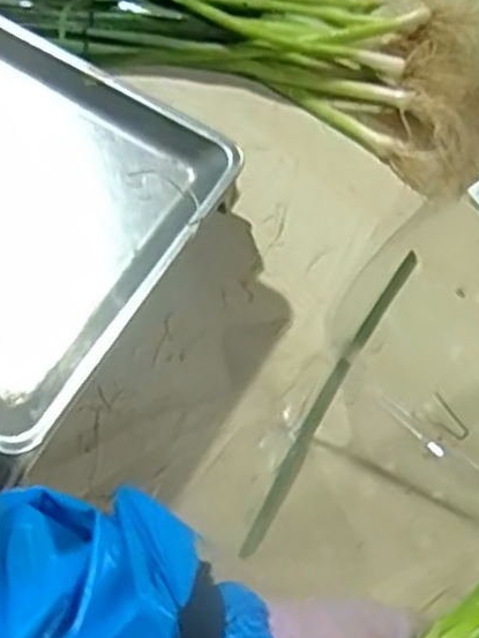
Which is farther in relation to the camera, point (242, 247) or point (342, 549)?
point (242, 247)

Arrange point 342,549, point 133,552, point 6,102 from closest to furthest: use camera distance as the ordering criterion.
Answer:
1. point 133,552
2. point 342,549
3. point 6,102

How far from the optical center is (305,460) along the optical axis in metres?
0.567

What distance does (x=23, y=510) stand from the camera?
35.0 cm

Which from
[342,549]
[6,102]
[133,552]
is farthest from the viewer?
[6,102]

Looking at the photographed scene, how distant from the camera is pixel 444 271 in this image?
637 mm

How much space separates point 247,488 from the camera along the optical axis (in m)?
0.556

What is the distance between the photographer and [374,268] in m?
0.633

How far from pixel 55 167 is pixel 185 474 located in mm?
267

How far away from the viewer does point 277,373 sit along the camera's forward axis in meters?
0.592

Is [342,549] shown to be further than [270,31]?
No

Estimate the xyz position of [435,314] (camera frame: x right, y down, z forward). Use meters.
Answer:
(0.141, -0.003, 0.620)

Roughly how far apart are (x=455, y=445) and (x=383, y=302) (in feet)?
0.372

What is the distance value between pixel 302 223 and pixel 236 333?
4.14 inches

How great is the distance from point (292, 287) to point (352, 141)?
0.463 ft

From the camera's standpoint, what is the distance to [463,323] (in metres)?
0.620

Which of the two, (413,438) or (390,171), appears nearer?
(413,438)

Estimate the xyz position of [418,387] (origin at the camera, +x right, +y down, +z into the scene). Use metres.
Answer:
(0.123, 0.047, 0.594)

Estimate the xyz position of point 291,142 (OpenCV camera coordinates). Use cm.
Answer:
(4.1, -14.0, 67.5)

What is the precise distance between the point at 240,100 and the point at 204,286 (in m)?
0.168

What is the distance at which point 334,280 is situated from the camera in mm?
626

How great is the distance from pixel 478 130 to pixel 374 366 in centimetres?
21.5

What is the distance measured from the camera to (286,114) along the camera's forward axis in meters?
0.685
